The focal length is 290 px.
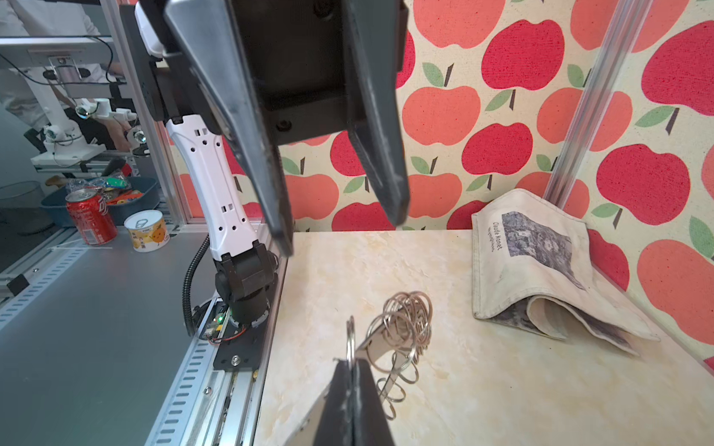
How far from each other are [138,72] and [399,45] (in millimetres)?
386

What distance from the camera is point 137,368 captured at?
1.464ft

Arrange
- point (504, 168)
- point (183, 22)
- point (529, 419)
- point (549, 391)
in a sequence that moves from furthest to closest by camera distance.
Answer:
point (504, 168)
point (549, 391)
point (529, 419)
point (183, 22)

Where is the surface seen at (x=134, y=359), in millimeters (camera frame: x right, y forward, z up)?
(-353, 457, -202)

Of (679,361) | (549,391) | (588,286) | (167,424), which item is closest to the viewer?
(167,424)

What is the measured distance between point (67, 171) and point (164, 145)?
65.0 cm

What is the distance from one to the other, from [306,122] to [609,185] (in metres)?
0.806

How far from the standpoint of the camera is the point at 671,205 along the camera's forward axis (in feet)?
1.822

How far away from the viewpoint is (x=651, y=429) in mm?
409

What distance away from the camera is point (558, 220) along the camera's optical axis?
70.6cm

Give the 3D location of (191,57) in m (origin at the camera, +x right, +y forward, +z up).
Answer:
(-0.050, 0.083, 0.047)

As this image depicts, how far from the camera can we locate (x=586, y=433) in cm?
40.2

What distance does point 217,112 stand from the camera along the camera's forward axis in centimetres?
9.6

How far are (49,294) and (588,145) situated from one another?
1226mm

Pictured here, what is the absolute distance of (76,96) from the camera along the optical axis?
680mm

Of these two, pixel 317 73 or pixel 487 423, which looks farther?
pixel 487 423

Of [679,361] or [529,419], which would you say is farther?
[679,361]

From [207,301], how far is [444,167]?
2.035 feet

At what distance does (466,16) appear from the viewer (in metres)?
0.583

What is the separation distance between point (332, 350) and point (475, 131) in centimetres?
57.8

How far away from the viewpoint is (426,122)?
0.692 m

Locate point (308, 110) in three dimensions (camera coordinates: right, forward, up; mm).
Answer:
(-23, 135, 51)

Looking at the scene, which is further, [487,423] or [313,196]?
[313,196]
